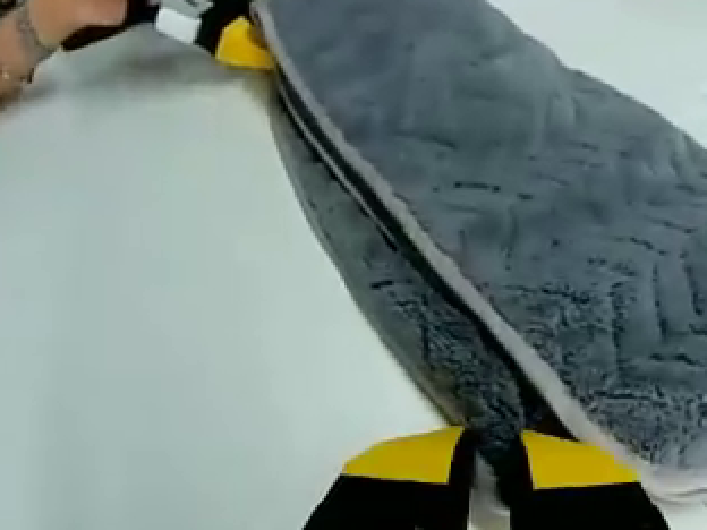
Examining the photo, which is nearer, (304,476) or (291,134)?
(304,476)

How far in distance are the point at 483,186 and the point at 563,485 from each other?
0.414 ft

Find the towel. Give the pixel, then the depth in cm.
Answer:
[565,216], 15.9 cm

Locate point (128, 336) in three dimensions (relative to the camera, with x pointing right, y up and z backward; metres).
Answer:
(-0.086, -0.028, -0.164)

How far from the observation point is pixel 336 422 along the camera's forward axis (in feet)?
0.447

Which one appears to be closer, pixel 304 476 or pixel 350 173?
pixel 304 476

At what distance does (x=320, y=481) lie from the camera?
0.403 feet

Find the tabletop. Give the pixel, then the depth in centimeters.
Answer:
(89, 374), 15.1 centimeters

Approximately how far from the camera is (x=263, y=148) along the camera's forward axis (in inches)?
9.91

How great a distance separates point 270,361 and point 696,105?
0.342m

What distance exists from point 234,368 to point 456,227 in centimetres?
9.0

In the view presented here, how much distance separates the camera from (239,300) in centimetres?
17.4

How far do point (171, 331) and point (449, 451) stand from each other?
11.2 cm

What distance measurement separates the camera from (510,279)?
13.8 centimetres

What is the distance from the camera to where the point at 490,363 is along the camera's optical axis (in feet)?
0.416

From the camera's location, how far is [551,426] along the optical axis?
0.358 feet

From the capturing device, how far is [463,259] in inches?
5.76

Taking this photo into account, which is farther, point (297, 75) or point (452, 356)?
point (297, 75)

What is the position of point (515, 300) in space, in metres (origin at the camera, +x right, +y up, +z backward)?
(0.046, -0.011, -0.132)
